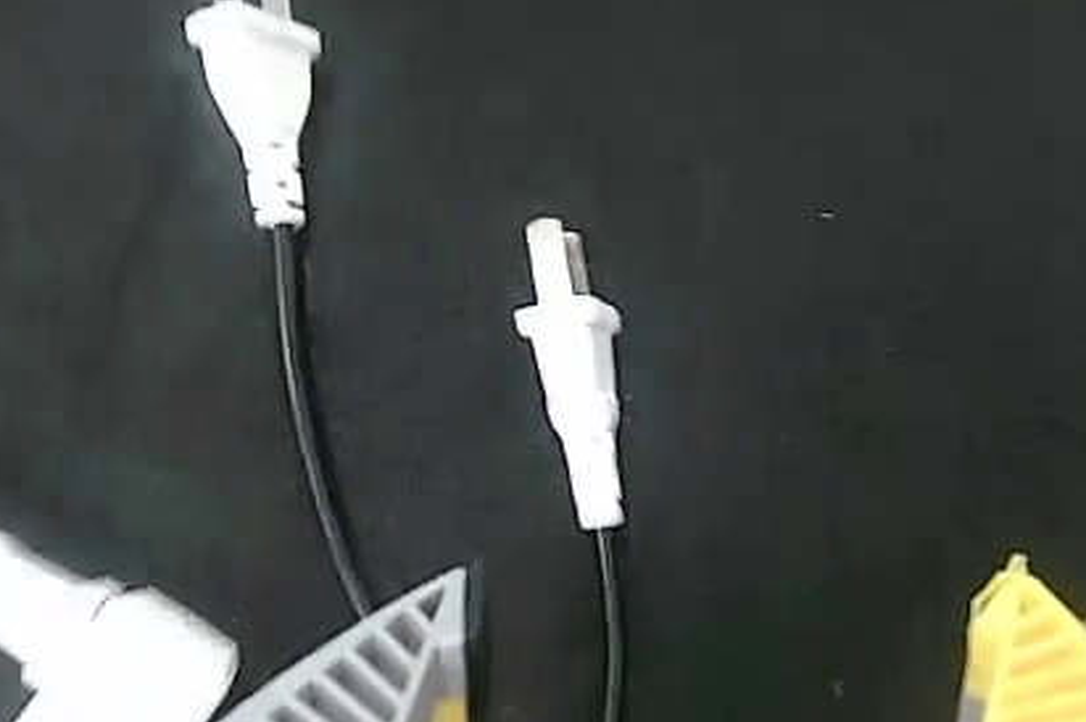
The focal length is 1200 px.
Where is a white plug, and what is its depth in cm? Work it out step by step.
Location: (262, 54)
Edges: (214, 98), (316, 59)
Size in pixels = √((316 - 214)² + (98 - 59)²) = 109 px
Physical size ≈ 2.0 cm
Distance from the camera = focal length · physical size / size in pixels = 1200 · 2.0 / 109 = 22.0 cm
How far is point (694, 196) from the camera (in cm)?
22.9
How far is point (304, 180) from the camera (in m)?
0.22
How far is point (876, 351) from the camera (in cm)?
22.6
